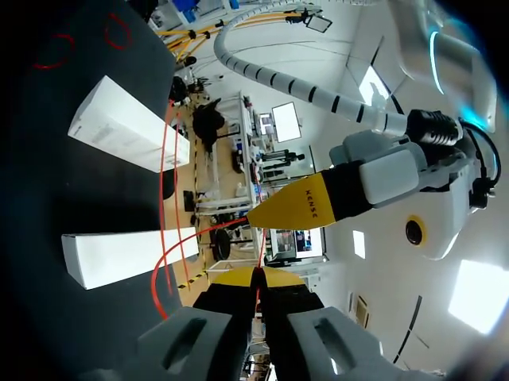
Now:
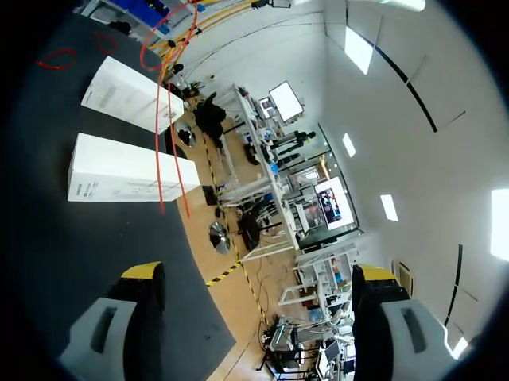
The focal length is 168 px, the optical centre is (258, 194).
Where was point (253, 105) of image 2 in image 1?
[252, 118]
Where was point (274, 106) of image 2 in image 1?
[273, 124]
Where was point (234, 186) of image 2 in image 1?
[214, 196]
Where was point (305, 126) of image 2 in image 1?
[296, 146]
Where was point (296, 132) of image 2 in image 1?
[286, 151]
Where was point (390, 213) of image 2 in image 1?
[358, 248]
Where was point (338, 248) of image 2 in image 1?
[301, 270]
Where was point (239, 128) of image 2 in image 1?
[232, 136]
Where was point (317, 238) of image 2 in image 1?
[282, 256]
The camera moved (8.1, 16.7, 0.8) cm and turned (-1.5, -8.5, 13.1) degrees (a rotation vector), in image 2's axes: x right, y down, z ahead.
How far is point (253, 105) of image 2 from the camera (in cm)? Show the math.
Match in image 1: (252, 118)
Lens distortion: too large to triangulate
Depth ~ 227.8 cm
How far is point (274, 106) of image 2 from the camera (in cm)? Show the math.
Match in image 1: (273, 124)
Lens distortion: too large to triangulate
Depth ~ 232.6 cm
